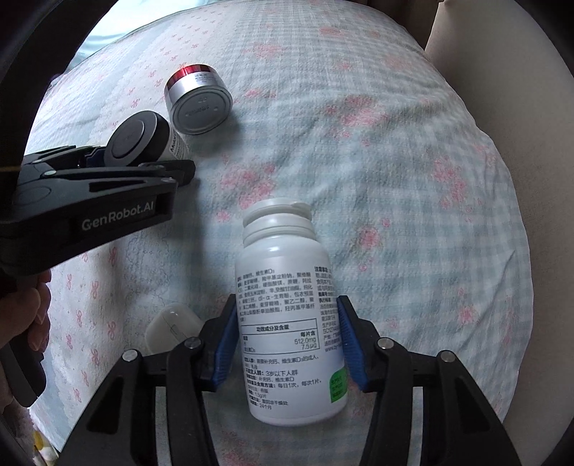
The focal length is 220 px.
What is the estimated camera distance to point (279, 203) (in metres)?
0.105

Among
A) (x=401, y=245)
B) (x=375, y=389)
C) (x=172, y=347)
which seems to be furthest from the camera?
(x=401, y=245)

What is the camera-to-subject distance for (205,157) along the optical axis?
15.3cm

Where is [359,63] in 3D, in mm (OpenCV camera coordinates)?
(83, -208, 177)

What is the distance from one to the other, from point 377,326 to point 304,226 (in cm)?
7.6

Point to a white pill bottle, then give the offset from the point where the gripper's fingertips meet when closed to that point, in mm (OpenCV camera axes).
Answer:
(287, 315), offset (-1, -9, -47)

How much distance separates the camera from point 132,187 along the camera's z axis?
66 mm

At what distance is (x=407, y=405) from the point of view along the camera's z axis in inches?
1.73

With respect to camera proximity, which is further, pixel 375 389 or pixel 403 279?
pixel 403 279

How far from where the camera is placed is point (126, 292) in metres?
0.131

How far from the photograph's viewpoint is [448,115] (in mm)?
162

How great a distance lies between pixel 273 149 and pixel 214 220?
67 mm

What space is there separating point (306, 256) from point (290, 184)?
0.227 ft

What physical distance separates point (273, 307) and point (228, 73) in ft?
0.766

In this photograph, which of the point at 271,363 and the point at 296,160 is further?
the point at 296,160

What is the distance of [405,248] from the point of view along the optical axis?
0.425 ft

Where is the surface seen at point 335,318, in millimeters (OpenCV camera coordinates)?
(21, 32, 91)

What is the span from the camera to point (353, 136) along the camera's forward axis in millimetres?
147

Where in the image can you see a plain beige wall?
(531, 108)

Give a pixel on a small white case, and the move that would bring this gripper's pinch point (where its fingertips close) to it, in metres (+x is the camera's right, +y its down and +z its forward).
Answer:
(172, 326), offset (-0.069, 0.012, -0.017)
